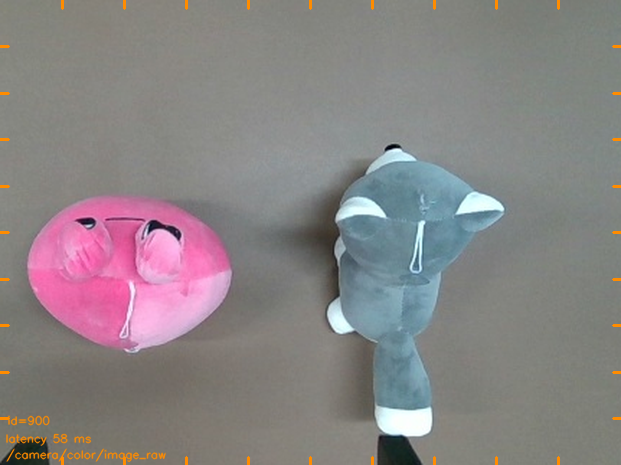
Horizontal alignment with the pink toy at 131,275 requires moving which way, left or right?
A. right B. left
B. left
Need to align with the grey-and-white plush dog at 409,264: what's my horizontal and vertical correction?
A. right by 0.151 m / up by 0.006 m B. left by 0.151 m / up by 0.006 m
A. right by 0.151 m / up by 0.006 m
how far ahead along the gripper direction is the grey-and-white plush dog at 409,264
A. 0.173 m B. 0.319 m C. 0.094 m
B. 0.319 m
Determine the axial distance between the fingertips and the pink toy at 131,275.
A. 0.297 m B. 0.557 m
A. 0.297 m
